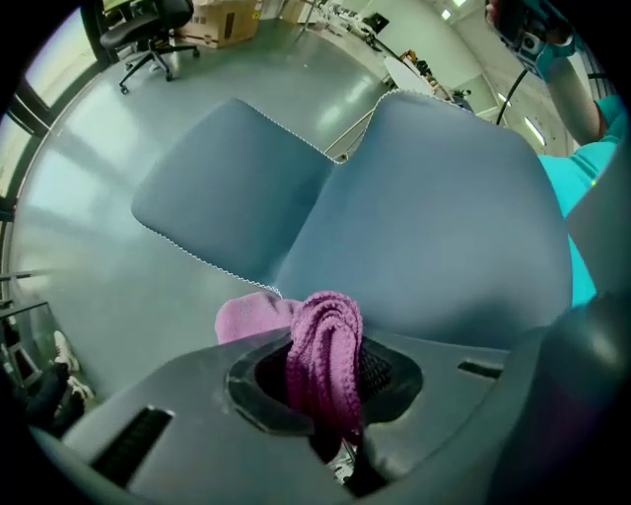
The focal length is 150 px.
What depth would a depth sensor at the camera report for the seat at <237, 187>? around 0.281 m
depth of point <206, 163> around 0.252 m
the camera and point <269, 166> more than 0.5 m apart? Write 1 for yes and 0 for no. 0
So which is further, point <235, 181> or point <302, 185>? point <302, 185>
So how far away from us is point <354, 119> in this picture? around 1.052 m
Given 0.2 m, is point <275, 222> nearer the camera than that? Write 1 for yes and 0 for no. 0
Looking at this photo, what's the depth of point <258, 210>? around 0.301 m
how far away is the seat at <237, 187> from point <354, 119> around 1.384 m
